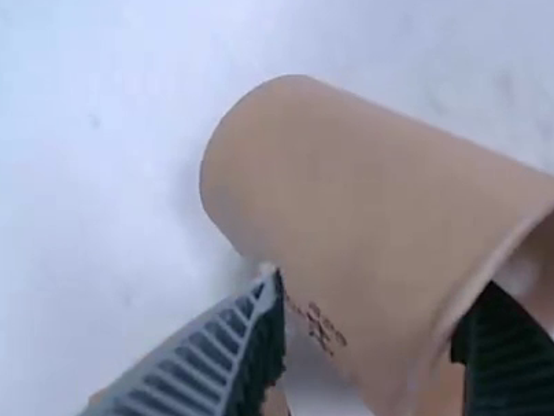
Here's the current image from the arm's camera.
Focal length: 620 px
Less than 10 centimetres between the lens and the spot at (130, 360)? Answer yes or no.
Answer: No
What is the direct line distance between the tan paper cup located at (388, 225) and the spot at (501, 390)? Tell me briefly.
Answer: From the tan paper cup located at (388, 225) to the spot at (501, 390) it is 3.7 centimetres.
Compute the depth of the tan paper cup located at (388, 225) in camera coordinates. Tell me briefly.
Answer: The distance from the camera to the tan paper cup located at (388, 225) is 12.2 centimetres.
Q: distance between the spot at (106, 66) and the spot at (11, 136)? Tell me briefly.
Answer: The Euclidean distance from the spot at (106, 66) to the spot at (11, 136) measures 4.7 centimetres.
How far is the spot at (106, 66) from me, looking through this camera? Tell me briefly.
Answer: From where the picture was taken, the spot at (106, 66) is about 22.9 centimetres away.
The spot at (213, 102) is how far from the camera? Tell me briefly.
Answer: Relative to the camera, the spot at (213, 102) sits at a depth of 21.4 centimetres.
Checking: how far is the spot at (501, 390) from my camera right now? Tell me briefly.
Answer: Along the camera's viewing axis, the spot at (501, 390) is 9.7 centimetres out.
